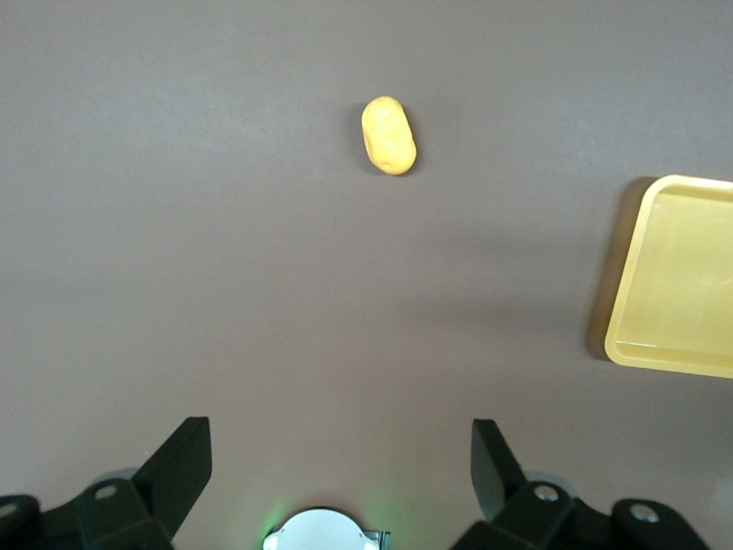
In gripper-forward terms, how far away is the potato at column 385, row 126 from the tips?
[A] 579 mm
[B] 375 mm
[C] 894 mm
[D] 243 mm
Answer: [B]
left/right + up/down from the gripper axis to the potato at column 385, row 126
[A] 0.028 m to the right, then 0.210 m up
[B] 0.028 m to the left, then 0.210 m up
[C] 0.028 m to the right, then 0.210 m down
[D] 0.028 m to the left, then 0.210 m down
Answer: [A]
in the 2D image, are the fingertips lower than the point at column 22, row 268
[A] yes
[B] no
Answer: [A]
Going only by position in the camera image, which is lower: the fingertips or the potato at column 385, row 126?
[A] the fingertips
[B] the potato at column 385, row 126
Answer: [A]
